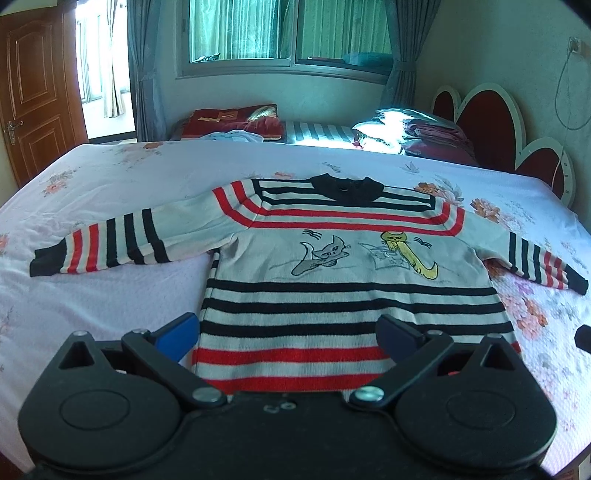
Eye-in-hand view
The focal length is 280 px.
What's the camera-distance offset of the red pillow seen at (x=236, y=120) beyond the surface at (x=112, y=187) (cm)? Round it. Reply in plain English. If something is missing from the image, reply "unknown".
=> 111 centimeters behind.
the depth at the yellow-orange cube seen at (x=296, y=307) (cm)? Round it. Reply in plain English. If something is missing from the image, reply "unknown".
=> unknown
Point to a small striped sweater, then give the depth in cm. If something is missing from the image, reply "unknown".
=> (x=347, y=266), 39 centimeters
